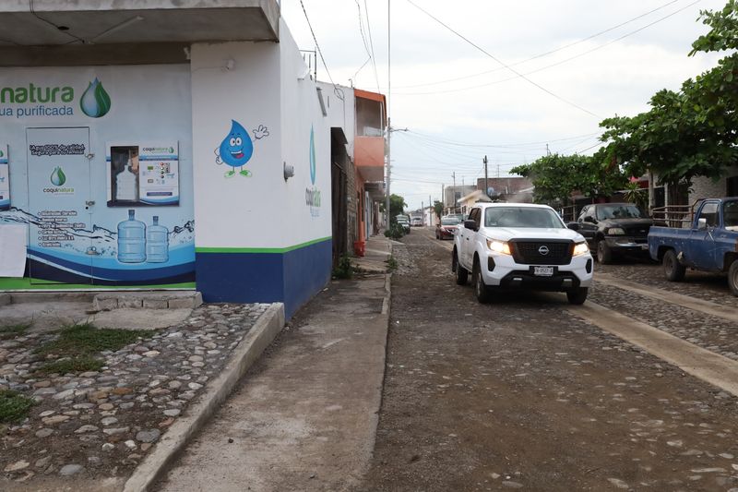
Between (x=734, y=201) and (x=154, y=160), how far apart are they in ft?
34.4

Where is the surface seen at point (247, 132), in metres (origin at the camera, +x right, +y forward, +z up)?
(-1.54, 7.61, 1.44)

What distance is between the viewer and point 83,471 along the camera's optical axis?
3.56 metres

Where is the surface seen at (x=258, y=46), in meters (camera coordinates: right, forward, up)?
(-1.38, 7.51, 2.49)

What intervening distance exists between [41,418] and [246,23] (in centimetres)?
465

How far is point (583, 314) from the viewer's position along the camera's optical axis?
30.8ft

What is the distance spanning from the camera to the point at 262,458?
400 cm

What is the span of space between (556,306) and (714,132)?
31.7 ft

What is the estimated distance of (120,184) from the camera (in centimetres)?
785

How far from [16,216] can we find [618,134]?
16.5 meters

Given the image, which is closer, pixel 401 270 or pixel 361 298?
pixel 361 298

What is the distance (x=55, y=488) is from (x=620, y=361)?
5.45 meters

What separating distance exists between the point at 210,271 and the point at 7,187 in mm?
2894

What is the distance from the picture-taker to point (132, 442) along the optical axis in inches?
156

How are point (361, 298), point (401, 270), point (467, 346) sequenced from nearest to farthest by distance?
point (467, 346) → point (361, 298) → point (401, 270)

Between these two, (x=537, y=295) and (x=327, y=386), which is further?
(x=537, y=295)

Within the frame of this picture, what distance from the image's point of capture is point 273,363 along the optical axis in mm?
6277

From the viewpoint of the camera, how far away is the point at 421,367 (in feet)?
20.6

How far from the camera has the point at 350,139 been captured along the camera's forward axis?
22078 mm

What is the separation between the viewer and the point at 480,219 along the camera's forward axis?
11391 millimetres

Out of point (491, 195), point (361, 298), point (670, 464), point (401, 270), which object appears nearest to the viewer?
point (670, 464)

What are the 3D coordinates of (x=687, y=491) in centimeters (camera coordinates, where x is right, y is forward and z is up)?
(185, 348, -142)

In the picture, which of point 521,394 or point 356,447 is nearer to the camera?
point 356,447
